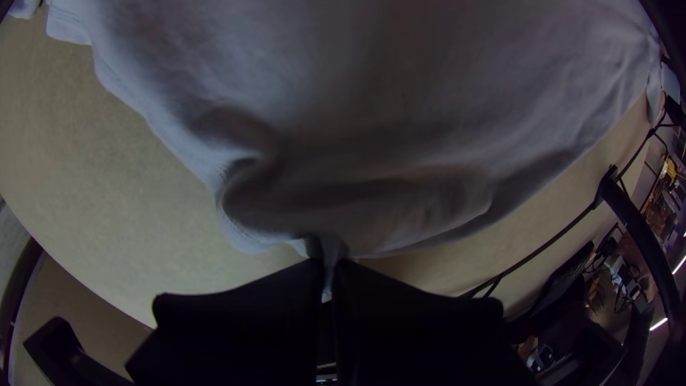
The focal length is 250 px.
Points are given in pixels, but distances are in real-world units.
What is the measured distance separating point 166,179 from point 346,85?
9.7 centimetres

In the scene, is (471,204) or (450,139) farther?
(471,204)

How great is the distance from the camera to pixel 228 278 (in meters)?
0.160

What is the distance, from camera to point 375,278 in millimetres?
70

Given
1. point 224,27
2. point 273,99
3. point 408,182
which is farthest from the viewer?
point 408,182

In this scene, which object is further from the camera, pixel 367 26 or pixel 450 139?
pixel 450 139

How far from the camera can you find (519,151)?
110mm

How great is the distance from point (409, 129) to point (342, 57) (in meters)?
0.042

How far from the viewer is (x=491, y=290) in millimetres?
210

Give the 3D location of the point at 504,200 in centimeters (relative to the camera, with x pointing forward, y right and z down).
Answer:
(13.2, 11.5, 0.3)

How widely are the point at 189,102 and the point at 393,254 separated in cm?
13.6

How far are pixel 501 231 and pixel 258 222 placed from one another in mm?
173

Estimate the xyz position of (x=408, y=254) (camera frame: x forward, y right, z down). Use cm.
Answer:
(15.5, 5.4, 3.9)

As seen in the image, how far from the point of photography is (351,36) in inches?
2.85

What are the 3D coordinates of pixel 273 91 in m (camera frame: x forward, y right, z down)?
(0.085, -0.020, -0.039)

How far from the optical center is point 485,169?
118mm

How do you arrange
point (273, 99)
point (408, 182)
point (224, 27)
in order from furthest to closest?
point (408, 182) > point (273, 99) > point (224, 27)

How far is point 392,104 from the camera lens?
3.64 inches

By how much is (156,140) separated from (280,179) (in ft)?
0.208

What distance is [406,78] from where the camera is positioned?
85mm

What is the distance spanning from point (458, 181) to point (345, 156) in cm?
6.5

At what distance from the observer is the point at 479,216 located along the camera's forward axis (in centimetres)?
13.8
